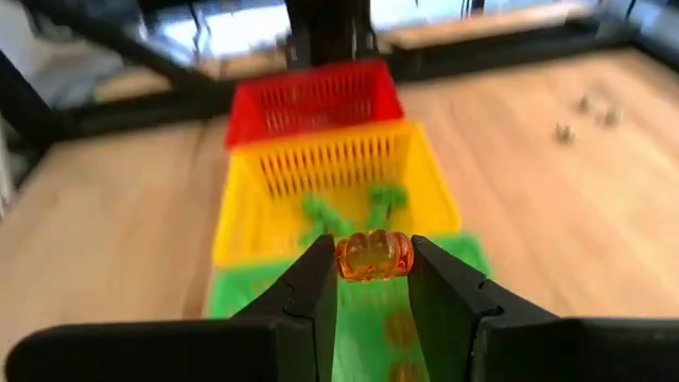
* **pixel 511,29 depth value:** 47 cm
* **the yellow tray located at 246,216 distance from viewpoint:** 26 cm
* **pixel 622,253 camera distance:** 24 cm
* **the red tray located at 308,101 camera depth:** 37 cm
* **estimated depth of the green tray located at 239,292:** 20 cm
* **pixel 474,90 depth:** 40 cm
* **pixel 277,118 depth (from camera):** 38 cm
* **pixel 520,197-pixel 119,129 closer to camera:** pixel 520,197
